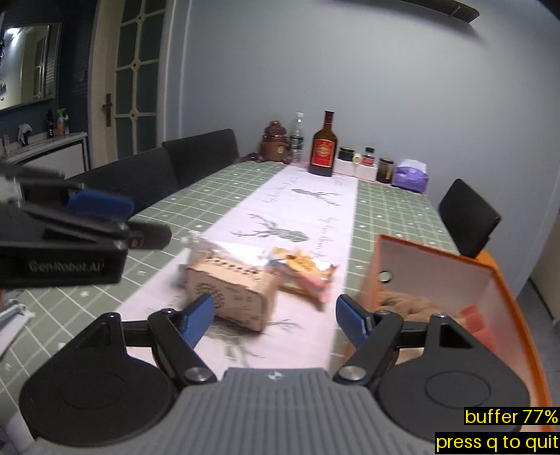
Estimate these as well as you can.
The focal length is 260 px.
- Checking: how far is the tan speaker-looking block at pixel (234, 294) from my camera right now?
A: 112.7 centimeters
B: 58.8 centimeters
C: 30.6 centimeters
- C
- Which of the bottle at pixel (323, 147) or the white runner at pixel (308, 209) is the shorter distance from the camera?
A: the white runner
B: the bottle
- A
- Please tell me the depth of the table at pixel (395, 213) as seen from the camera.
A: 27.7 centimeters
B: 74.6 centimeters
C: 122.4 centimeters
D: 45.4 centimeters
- B
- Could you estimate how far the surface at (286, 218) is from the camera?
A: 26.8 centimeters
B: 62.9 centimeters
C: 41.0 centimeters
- B
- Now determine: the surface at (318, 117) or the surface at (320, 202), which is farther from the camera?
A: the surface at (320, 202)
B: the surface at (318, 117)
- B
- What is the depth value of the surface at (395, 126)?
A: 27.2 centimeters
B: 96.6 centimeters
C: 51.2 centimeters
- B
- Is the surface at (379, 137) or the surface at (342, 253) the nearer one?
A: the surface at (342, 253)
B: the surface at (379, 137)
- A
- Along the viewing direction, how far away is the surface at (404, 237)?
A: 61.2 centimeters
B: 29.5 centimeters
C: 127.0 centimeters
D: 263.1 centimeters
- A
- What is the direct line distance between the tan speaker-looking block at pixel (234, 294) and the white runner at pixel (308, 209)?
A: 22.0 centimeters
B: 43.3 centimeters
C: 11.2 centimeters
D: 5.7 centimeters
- B
